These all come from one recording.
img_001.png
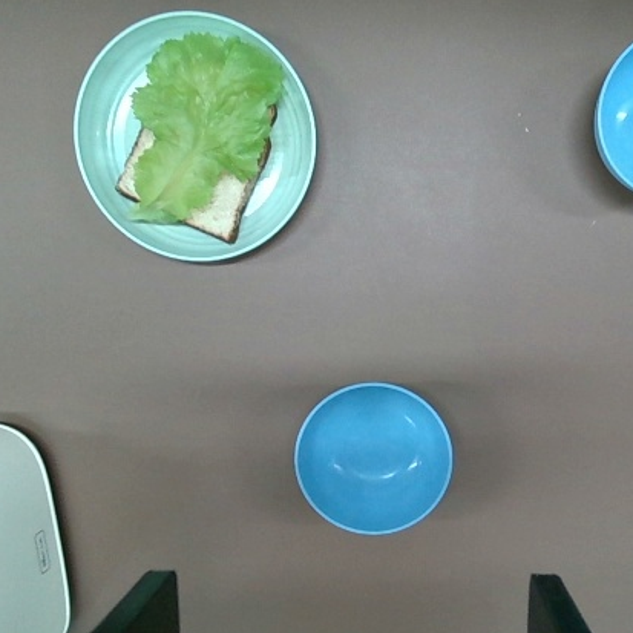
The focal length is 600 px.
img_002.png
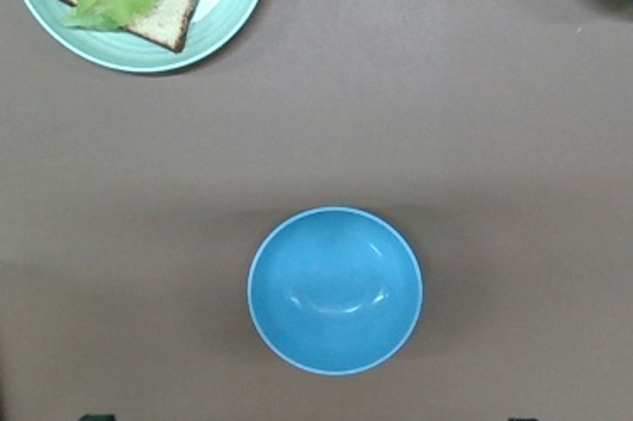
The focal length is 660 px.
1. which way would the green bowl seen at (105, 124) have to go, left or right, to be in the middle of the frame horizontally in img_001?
right
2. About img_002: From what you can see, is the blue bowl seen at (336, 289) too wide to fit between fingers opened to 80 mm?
Yes.
